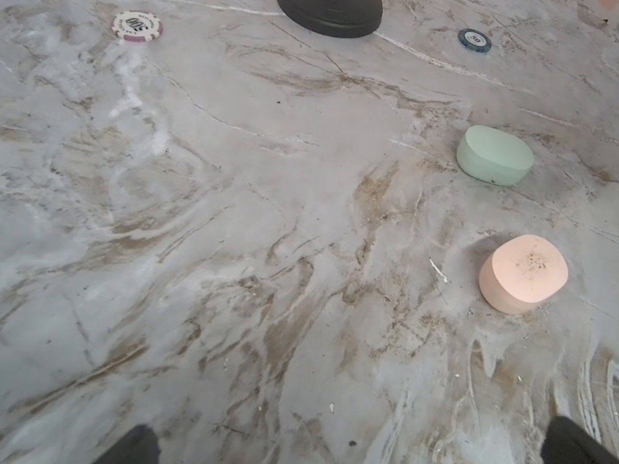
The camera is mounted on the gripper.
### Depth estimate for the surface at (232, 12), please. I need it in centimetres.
Roughly 39.1 cm.

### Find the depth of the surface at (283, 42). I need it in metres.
Roughly 0.376 m.

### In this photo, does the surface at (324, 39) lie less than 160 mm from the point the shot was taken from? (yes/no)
No.

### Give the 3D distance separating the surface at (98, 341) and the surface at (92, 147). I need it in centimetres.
Roughly 12.9 cm.

